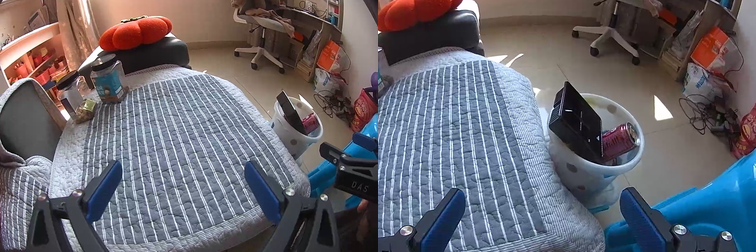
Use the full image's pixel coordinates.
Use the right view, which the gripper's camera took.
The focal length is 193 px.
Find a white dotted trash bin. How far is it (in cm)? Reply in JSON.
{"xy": [592, 169], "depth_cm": 28.2}
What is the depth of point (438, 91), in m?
0.432
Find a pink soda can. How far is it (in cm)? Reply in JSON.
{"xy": [620, 139], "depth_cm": 32.1}
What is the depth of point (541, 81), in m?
0.951
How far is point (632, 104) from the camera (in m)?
0.897
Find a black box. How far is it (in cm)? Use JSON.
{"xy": [578, 119], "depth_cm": 30.9}
